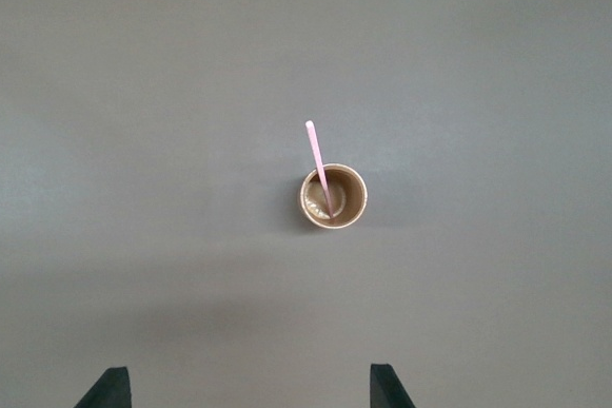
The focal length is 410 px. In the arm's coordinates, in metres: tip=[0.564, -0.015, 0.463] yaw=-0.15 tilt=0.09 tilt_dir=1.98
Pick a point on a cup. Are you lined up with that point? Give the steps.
Cup: at (346, 185)
Spot straight below the gripper: (282, 250)
Gap right in the picture: about 0.093 m
Gap up in the picture: about 0.097 m
Picture right, in the arm's axes = (cos(yaw), sin(yaw)) = (cos(-0.15), sin(-0.15)) = (0.989, -0.149)
Picture up, in the arm's axes = (-sin(yaw), cos(yaw)) = (0.149, 0.989)
Move = gap right * picture right + gap up * picture up = 0.093 * (0.989, -0.149) + 0.097 * (0.149, 0.989) = (0.106, 0.082) m
New position = tip + move = (0.564, -0.015) + (0.106, 0.082) = (0.670, 0.067) m
Length of the move = sqrt(0.106^2 + 0.082^2) = 0.134 m
Lined up (within 0.02 m)? 0.134 >= 0.02, so no
